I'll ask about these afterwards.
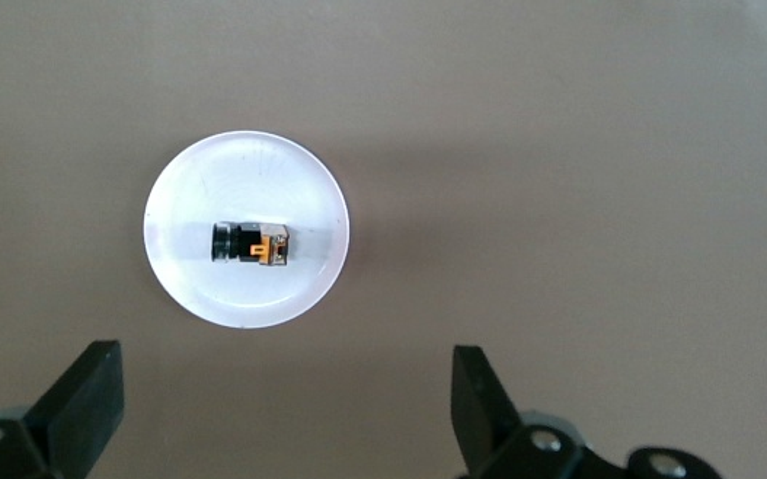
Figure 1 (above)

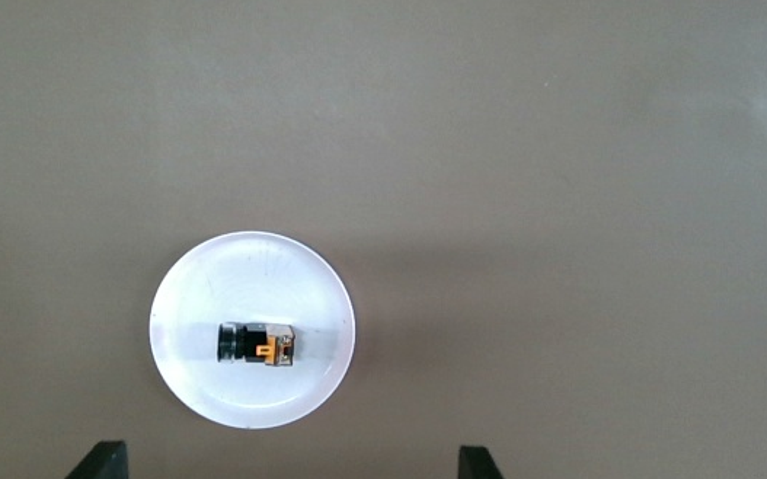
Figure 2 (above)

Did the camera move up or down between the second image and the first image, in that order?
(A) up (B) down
(B)
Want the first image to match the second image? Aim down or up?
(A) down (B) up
(B)
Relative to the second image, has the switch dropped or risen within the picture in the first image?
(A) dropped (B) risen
(B)
